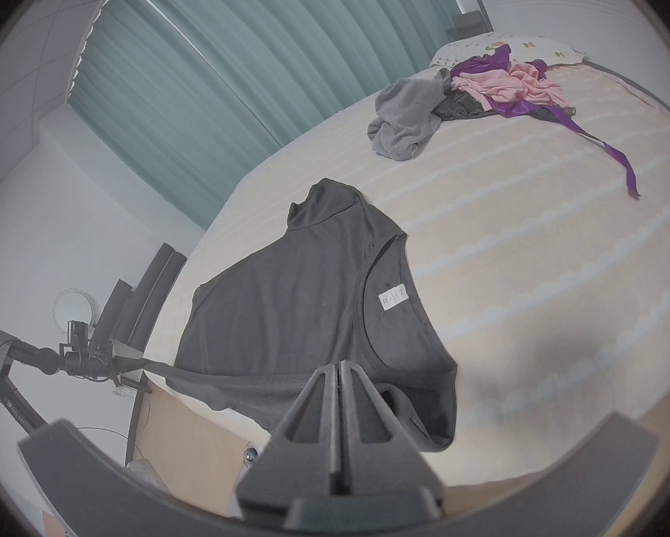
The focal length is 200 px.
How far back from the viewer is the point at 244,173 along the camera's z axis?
5.677 ft

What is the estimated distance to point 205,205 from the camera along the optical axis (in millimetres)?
2087

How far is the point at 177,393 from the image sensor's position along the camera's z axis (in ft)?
1.19

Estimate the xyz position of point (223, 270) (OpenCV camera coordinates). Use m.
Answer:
(-0.329, 0.006, 0.541)

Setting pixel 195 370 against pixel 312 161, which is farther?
pixel 312 161

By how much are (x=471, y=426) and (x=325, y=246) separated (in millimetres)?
295

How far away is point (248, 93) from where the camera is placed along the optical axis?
113.2 cm

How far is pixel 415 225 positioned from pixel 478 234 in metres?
0.08

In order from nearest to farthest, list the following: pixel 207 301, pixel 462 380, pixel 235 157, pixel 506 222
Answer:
pixel 462 380
pixel 506 222
pixel 207 301
pixel 235 157

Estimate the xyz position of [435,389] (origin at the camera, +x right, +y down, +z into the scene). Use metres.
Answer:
(0.085, 0.103, 0.144)

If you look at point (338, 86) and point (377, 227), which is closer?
point (377, 227)

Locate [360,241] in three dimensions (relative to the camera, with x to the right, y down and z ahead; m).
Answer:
(0.037, -0.038, 0.287)

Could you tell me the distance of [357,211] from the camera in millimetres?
329

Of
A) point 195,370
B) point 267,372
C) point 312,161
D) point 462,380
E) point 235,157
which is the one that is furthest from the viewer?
point 235,157

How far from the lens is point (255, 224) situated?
0.60 metres

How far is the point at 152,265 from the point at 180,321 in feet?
6.15

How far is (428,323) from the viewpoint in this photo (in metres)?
0.18

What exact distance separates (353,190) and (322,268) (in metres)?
0.16

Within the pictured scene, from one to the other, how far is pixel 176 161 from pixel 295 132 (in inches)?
53.20

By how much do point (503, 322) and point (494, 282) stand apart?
0.136 ft

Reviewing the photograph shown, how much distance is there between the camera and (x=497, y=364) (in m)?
0.13

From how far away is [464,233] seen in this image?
209 mm

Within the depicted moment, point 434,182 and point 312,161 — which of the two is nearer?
point 434,182
